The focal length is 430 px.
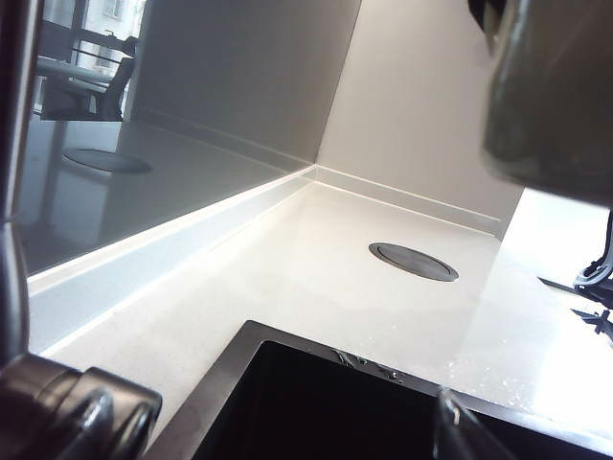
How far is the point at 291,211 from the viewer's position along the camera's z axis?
90.0 centimetres

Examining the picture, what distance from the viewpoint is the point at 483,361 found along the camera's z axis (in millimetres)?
470

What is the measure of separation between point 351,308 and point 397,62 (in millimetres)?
859

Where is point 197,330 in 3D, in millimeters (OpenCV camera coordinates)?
(-103, 87, 382)

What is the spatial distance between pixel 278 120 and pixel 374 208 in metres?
0.456

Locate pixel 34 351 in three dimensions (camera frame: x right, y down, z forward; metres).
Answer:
(-0.193, 0.083, 0.301)

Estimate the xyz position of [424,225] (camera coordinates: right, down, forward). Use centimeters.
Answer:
(28.8, -1.5, 113.8)

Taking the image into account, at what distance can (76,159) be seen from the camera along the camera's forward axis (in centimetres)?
32.9

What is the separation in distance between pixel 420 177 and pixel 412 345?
81.5 centimetres

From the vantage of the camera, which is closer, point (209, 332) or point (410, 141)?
point (209, 332)

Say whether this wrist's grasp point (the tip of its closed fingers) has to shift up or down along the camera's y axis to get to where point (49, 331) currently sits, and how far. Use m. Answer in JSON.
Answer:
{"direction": "down", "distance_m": 0.034}

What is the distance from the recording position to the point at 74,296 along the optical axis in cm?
33.9

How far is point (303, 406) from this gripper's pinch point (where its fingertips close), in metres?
0.302

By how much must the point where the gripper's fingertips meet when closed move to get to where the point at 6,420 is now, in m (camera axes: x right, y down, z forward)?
(-0.094, 0.026, 0.050)

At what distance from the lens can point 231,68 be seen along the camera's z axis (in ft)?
1.798

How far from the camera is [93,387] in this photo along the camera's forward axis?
0.510ft

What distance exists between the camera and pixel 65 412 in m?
0.146

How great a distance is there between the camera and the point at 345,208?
1.066 metres

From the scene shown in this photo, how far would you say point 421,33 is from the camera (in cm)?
113.2

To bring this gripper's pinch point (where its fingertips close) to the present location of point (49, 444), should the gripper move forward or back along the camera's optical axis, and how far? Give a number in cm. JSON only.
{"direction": "back", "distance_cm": 1.8}

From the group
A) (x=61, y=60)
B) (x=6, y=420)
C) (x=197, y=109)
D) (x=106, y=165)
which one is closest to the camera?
(x=6, y=420)

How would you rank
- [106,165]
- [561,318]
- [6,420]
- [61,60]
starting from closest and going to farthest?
[6,420], [61,60], [106,165], [561,318]

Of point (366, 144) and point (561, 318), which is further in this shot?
point (366, 144)

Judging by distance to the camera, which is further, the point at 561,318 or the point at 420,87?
the point at 420,87

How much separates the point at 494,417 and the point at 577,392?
15.2 cm

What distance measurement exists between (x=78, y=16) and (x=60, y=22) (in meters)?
0.016

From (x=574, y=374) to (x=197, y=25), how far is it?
56.5 centimetres
